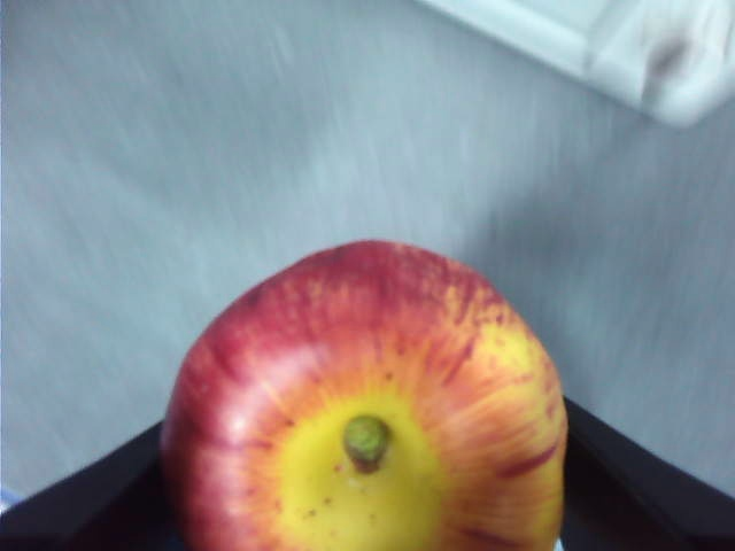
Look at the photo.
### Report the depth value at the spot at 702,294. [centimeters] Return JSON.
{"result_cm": 28.8}

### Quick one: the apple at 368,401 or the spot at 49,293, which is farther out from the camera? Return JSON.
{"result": "spot at 49,293"}

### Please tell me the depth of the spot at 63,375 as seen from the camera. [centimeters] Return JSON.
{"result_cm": 27.8}

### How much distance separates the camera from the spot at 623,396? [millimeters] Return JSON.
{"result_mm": 279}

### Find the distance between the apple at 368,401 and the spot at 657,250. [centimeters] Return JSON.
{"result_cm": 27.1}

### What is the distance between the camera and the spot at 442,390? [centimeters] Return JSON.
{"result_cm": 7.2}

